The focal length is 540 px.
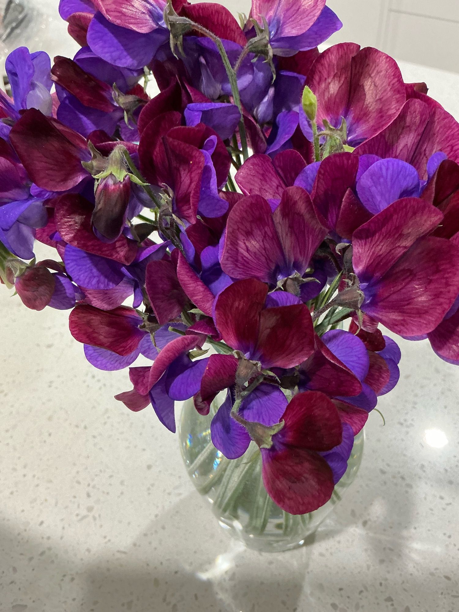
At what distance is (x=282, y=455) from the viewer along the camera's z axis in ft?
0.93

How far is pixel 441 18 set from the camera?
173 centimetres

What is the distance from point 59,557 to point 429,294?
0.50 metres

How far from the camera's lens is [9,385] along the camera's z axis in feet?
2.26

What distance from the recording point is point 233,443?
12.3 inches

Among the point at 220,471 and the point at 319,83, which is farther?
the point at 220,471

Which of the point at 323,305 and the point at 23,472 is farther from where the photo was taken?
the point at 23,472

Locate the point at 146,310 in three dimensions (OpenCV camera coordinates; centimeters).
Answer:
(-5, 0, 34)

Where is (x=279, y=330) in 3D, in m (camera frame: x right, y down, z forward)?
(0.02, 0.01, 0.27)

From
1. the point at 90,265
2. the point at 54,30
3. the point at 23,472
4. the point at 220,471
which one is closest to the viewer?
the point at 90,265

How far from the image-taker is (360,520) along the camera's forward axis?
1.91ft

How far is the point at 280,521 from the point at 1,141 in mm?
396

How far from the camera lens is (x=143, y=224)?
31cm

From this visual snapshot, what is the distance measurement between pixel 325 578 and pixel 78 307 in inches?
15.8

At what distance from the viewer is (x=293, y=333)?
0.87ft

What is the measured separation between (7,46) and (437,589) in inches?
45.6

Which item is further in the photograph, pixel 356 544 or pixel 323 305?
pixel 356 544

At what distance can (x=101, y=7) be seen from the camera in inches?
10.8

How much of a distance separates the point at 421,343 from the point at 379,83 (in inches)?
18.2

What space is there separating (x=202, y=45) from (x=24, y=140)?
0.11m

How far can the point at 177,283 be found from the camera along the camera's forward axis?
306 mm

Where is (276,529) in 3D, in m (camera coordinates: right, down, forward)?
(0.04, 0.21, 0.51)

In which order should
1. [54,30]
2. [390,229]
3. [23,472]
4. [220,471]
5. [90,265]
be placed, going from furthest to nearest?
[54,30]
[23,472]
[220,471]
[90,265]
[390,229]
